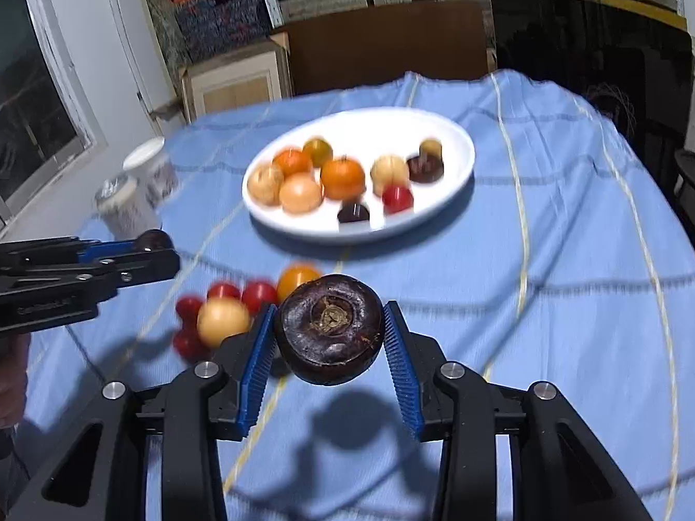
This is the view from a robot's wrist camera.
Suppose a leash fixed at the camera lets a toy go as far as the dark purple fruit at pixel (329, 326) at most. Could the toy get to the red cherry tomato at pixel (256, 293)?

No.

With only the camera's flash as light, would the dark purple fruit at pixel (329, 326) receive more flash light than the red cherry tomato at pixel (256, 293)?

Yes.

